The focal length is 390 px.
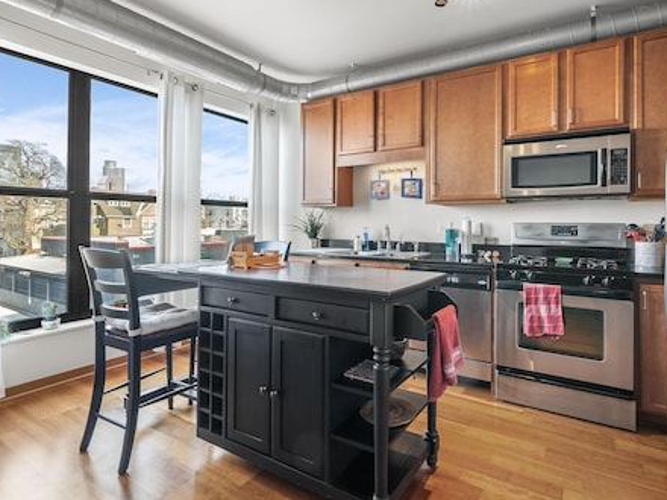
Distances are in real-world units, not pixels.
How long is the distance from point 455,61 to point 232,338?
109 inches

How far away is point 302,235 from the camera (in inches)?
193

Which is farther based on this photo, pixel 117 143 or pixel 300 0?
pixel 117 143

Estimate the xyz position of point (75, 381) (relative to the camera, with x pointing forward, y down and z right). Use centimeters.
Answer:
(331, 98, -194)

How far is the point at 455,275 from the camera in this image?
2.96 meters

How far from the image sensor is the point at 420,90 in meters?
3.44

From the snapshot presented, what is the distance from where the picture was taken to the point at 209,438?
2161mm

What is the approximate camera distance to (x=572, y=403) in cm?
249

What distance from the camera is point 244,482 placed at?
79.3 inches

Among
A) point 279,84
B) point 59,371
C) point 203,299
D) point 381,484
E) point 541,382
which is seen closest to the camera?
point 381,484

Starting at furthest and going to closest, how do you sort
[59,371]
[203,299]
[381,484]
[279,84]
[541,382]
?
[279,84], [59,371], [541,382], [203,299], [381,484]

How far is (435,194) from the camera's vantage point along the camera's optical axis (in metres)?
3.40

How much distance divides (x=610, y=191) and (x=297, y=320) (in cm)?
236

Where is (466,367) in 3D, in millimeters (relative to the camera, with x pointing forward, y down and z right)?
(2957, 879, 1019)

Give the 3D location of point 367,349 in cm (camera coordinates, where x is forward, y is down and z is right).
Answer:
(196, 48, 18)

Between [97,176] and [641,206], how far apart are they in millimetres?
4371

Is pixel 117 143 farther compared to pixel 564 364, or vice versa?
pixel 117 143

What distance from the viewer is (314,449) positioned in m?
1.78

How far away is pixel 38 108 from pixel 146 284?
1.81m

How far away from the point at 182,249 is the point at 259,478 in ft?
7.68

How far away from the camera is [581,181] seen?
2.68m

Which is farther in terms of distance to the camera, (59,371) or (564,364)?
(59,371)

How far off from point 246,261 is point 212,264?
0.56 metres
